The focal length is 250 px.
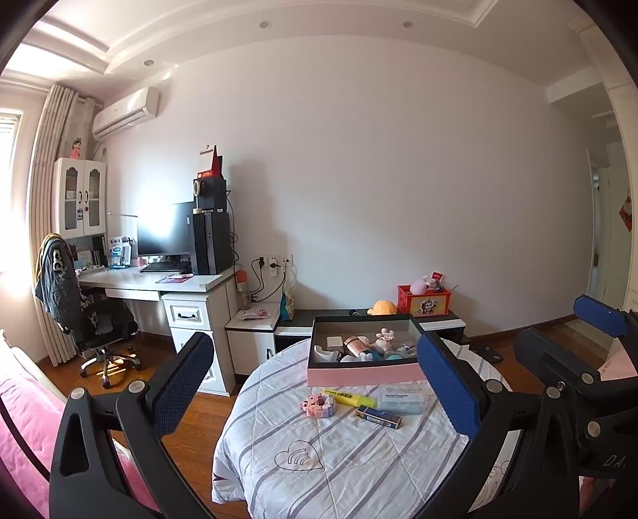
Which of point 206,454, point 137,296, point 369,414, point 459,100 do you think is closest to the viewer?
point 369,414

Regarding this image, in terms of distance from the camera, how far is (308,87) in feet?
4.866

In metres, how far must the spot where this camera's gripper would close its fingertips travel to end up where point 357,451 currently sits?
0.295

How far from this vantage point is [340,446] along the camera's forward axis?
0.964ft

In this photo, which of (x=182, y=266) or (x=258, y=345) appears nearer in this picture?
(x=258, y=345)

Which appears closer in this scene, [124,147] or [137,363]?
[137,363]

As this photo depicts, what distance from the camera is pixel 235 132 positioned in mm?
1559

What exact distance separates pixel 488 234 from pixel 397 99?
125.3cm

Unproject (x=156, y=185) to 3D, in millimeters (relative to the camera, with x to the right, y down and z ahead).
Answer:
(-1284, -631, 1641)

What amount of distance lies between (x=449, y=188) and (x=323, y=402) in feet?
5.613

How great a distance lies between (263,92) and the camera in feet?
4.926

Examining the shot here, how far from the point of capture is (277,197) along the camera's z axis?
1616 millimetres

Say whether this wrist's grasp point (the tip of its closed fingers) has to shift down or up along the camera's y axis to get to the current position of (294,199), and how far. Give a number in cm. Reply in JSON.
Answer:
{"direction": "up", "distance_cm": 45.9}

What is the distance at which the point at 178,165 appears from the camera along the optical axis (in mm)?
1610

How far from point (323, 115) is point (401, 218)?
919mm

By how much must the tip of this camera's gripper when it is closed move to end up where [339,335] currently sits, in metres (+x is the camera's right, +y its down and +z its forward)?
(0.073, 0.168, 0.534)

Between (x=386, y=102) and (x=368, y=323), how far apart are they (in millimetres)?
1623

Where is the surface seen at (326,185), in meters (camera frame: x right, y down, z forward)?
(0.092, -0.519, 1.591)

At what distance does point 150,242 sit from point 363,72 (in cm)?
206.9

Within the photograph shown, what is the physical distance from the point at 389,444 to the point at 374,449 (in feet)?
0.087

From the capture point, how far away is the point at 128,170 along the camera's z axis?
1.635m

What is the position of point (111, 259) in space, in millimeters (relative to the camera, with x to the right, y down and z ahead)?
(-1849, -27, 1696)

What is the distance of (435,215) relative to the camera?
5.191 ft

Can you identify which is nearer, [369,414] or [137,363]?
[369,414]

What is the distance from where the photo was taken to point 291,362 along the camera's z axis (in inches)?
21.35

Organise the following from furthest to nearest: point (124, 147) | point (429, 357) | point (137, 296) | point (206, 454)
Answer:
1. point (124, 147)
2. point (137, 296)
3. point (206, 454)
4. point (429, 357)

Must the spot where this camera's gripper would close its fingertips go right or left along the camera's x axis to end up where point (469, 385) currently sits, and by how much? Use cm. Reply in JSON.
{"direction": "right", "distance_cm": 5.4}
